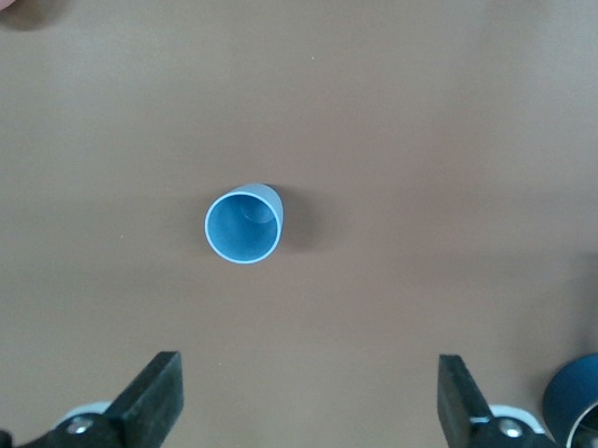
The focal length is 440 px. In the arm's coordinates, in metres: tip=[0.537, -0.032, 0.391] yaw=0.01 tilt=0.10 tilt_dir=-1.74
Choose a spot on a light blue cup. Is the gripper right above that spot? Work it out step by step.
Light blue cup: pixel (243, 222)
Going straight down, the gripper lands at: (336, 188)
Gap right in the image ≈ -0.116 m
Gap up in the image ≈ -0.040 m
Image right, in the arm's axes = (cos(yaw), sin(yaw)) = (cos(0.01), sin(0.01)) = (1.000, 0.010)
Image up, in the arm's axes = (-sin(yaw), cos(yaw)) = (-0.010, 1.000)
Move = gap right × image right + gap up × image up = -0.116 × (1.000, 0.010) + (-0.040) × (-0.010, 1.000) = (-0.116, -0.041) m
Target = tip + move = (0.537, -0.032) + (-0.116, -0.041) = (0.421, -0.073) m
Length of the move = √((-0.116)² + (-0.041)²) = 0.123 m
Lined up (within 0.02 m)? 0.123 ≥ 0.02, so no
